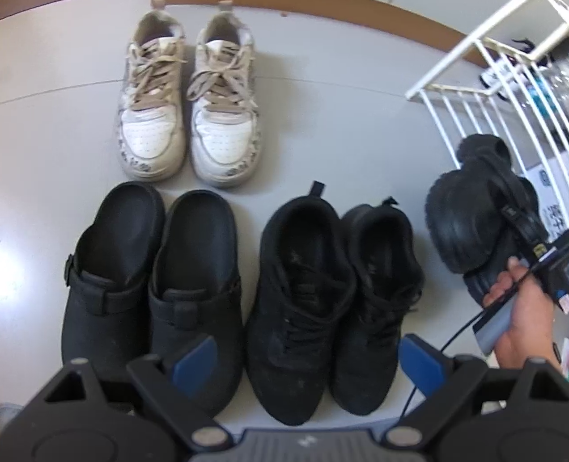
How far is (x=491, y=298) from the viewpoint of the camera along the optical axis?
1.130 ft

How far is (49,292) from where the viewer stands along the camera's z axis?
0.376m

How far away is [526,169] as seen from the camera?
695mm

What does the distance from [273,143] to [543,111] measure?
0.778 metres

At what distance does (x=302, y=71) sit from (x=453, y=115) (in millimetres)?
331

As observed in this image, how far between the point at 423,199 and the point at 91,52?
698 mm

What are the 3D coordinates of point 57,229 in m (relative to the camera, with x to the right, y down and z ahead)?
(-0.333, -0.010, 0.403)

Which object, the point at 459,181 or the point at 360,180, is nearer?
the point at 459,181

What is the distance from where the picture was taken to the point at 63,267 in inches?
15.39

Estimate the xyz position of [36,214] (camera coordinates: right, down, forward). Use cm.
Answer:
(-37.7, -3.5, 39.9)

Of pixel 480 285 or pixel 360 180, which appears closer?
pixel 480 285

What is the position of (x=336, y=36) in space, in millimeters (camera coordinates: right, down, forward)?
(106, -437, 643)

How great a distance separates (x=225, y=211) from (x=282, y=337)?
179mm

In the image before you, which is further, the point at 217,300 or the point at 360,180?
the point at 360,180

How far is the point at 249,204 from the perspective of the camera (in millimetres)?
482

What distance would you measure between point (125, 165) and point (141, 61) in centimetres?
15.0

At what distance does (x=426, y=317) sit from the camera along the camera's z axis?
50.2 cm

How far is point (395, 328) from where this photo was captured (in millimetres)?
391

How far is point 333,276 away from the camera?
39.9cm

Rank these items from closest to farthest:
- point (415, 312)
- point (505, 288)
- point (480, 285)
point (505, 288) < point (480, 285) < point (415, 312)

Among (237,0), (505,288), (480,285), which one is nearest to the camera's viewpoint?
(505,288)

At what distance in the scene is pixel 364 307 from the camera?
1.232 feet

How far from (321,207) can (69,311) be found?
0.335 metres
